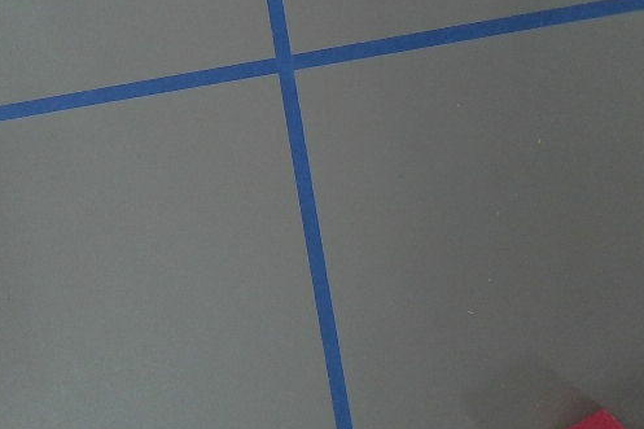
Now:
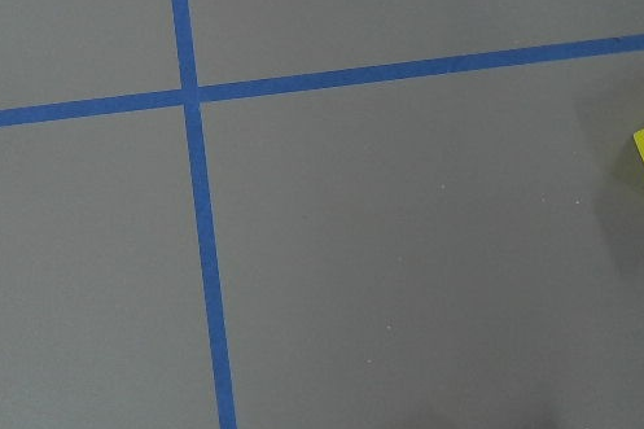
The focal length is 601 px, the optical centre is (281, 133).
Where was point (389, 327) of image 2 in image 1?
[488, 280]
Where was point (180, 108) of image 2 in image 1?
[276, 76]
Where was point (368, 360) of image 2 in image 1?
[469, 312]
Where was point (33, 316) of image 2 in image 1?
[150, 275]
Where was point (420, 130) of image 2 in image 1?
[514, 85]
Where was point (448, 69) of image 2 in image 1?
[541, 23]
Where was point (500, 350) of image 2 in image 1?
[603, 301]
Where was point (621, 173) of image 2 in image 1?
out of view
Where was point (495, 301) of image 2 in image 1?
[596, 252]
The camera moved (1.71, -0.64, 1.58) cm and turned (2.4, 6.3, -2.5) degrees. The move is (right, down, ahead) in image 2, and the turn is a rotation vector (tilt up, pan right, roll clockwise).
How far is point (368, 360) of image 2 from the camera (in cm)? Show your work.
In image 1: (469, 312)
Lens distortion: small
Without the rotation = (469, 312) rotated by (-2.4, -6.3, 2.5) degrees = (392, 341)
Shift in x = 392 - 368 = 24 px
Pixels from centre = 392 - 281 = 111 px
Depth = (focal length * move right - pixels from centre * move ahead) / shift = (601 * 1.71 - 111 * 1.58) / 24 = (1027.71 - 175.38) / 24 = 852.33 / 24 = 35.5 cm
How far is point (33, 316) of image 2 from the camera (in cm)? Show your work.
In image 1: (150, 275)
Lens distortion: small
Without the rotation = (150, 275) rotated by (-2.4, -6.3, 2.5) degrees = (70, 299)
Shift in x = 70 - 33 = 37 px
Pixels from centre = 70 - 281 = -211 px
Depth = (focal length * move right - pixels from centre * move ahead) / shift = (601 * 1.71 - (-211) * 1.58) / 37 = (1027.71 - (-333.38)) / 37 = 1361.09 / 37 = 36.8 cm
